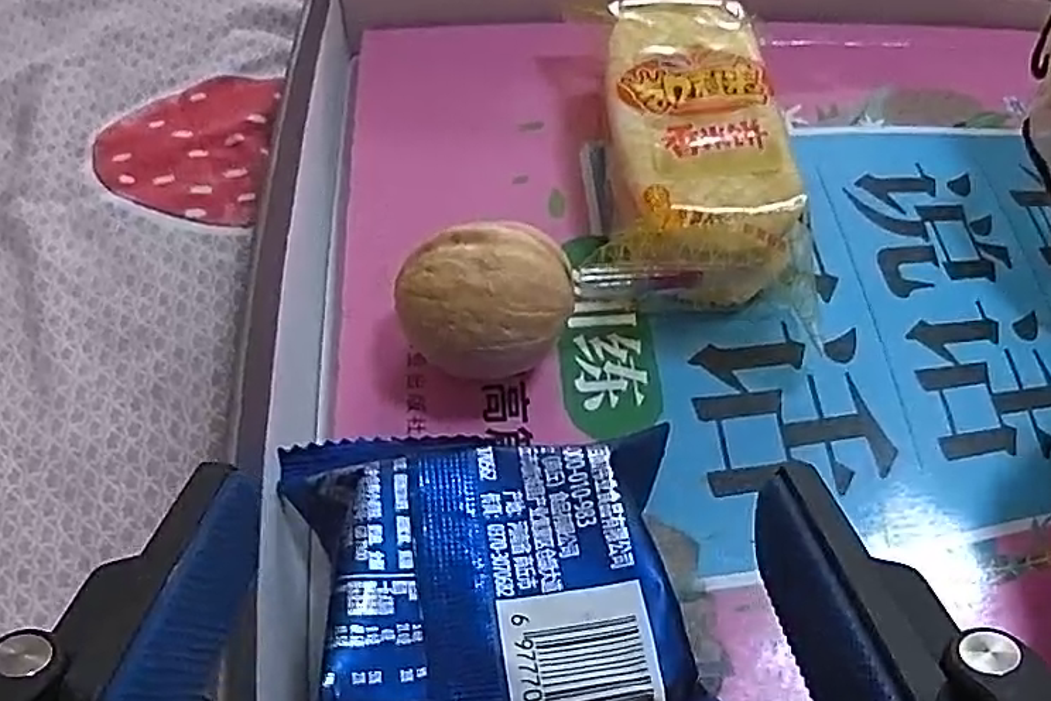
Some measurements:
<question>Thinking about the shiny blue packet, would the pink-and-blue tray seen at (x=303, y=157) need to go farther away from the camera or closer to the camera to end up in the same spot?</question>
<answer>Closer</answer>
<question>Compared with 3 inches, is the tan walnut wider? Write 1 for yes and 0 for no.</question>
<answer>0</answer>
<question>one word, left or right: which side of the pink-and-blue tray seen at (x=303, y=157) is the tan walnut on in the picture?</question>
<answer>Right</answer>
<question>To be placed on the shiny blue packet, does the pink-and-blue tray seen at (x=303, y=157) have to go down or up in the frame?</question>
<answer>Down</answer>
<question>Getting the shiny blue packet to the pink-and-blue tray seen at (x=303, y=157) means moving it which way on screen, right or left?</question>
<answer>Left</answer>
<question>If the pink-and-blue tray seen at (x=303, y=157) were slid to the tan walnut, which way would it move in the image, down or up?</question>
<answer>Down</answer>
